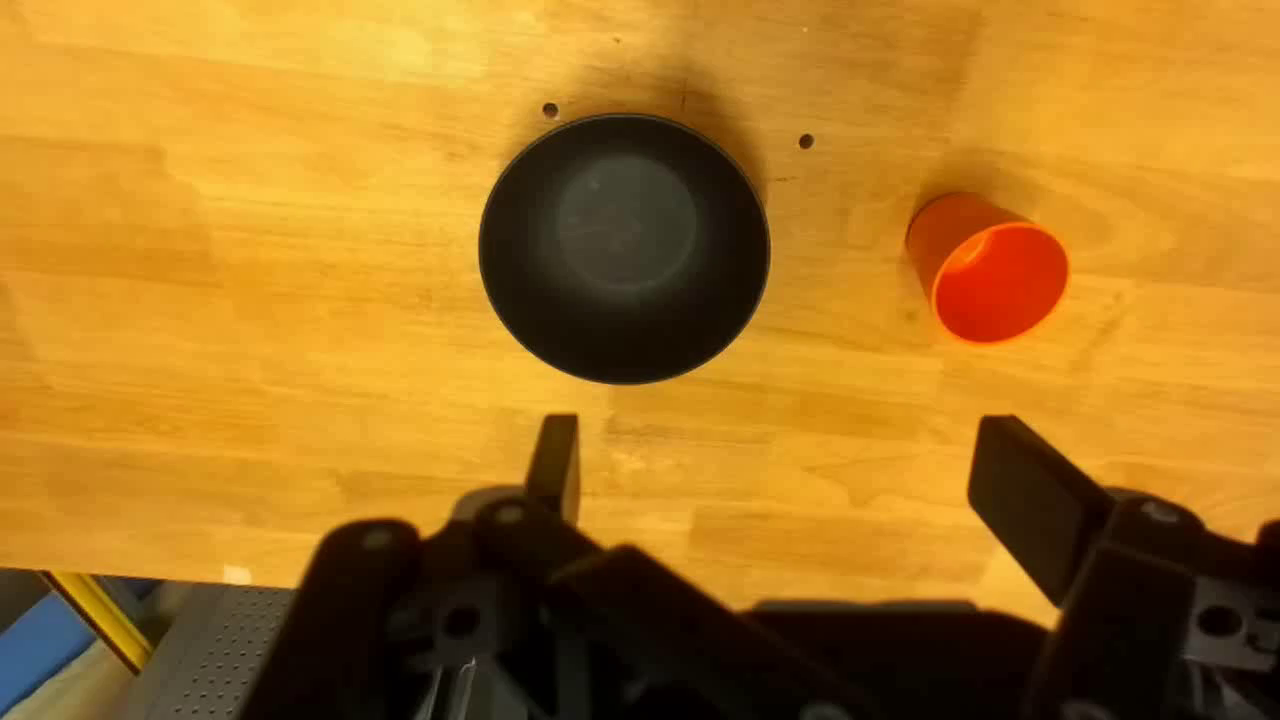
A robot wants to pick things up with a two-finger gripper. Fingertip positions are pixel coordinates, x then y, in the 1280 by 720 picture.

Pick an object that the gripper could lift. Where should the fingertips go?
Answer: [[923, 317], [1051, 220]]

